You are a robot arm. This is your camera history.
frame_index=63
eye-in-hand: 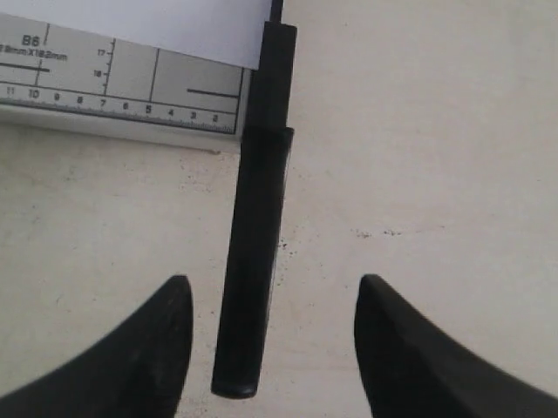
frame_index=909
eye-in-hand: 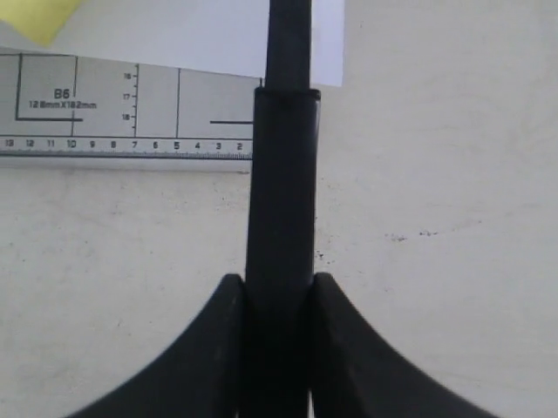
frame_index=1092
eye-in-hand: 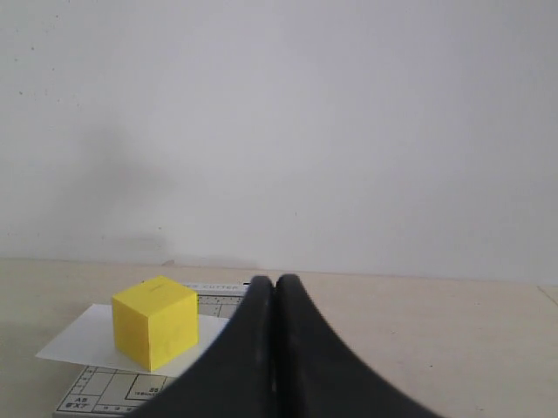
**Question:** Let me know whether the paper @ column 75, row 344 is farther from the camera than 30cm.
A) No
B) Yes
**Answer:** B

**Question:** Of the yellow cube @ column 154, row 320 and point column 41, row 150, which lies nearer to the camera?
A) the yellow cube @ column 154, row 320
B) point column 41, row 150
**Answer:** A

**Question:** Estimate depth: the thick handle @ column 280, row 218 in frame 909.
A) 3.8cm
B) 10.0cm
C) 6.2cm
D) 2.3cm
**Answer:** B

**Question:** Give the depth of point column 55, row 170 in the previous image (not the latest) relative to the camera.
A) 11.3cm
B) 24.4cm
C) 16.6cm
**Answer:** B

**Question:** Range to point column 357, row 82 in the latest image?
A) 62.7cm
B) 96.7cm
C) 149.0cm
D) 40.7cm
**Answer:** A

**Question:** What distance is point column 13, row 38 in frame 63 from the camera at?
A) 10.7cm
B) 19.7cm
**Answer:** B

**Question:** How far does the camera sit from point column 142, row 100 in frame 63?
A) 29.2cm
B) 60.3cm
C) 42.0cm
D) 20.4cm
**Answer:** D

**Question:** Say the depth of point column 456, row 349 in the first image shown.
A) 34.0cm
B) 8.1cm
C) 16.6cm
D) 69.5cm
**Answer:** B

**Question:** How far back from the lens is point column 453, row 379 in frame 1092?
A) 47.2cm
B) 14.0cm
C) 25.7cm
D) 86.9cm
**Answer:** A

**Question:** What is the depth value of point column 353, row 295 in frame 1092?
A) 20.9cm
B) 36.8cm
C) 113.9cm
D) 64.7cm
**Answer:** D

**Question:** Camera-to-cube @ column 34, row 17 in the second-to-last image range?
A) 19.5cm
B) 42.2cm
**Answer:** A

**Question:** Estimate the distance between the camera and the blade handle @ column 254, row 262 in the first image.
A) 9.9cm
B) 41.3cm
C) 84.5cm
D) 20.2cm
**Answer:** A

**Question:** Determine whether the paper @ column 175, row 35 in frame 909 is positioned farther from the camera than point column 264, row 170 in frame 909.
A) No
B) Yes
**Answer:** B

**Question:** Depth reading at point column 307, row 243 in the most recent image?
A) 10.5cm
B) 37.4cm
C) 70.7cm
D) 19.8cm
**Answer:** C

